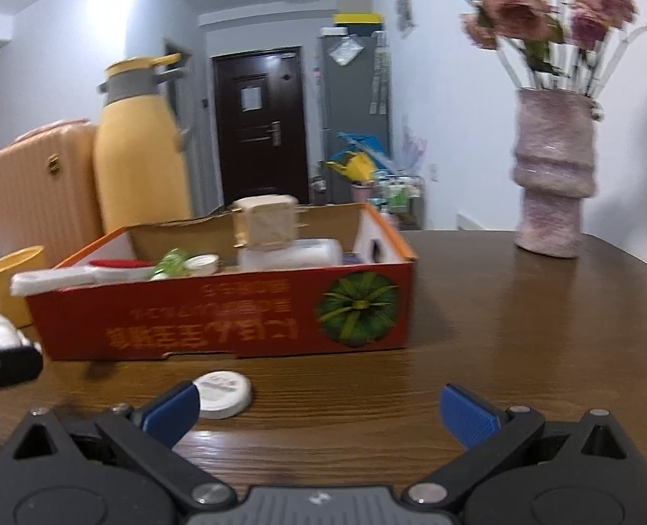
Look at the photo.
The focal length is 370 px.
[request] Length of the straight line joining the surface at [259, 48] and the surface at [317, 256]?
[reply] 476.7 centimetres.
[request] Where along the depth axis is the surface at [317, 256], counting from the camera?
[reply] 30.6 centimetres.
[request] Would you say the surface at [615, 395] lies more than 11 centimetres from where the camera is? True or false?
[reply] True.
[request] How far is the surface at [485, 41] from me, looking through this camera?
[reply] 45.7 centimetres.
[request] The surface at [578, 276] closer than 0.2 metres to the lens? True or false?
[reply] False.
